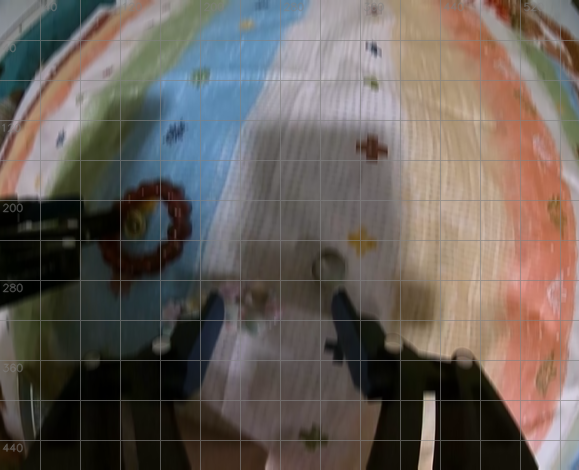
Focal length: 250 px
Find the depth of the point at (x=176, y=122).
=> 0.166m
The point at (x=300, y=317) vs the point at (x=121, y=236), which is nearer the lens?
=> the point at (x=300, y=317)
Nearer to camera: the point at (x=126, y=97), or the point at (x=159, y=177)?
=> the point at (x=159, y=177)
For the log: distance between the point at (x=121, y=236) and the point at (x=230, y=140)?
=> 0.101m
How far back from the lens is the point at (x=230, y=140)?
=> 0.153m
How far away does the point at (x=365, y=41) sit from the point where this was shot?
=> 0.172m
